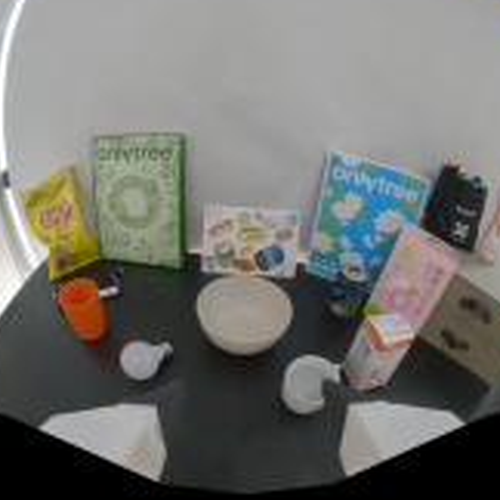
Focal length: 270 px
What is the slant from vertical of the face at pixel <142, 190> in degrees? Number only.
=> 8
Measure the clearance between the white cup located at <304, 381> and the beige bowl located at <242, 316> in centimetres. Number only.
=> 4.0
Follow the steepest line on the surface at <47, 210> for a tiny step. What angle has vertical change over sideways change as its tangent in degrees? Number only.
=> 62
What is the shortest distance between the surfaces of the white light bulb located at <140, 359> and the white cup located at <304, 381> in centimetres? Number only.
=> 17.5
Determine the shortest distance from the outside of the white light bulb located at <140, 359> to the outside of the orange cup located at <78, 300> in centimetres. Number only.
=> 8.5
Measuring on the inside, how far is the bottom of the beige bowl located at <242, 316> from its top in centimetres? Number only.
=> 6.8
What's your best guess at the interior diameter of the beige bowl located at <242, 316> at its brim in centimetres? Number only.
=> 14.1
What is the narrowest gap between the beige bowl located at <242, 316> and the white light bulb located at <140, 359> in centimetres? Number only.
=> 5.3
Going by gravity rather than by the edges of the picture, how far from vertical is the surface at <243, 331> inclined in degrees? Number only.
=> 88
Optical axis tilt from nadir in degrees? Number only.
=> 56
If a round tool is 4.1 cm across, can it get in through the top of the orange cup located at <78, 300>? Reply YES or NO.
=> YES.
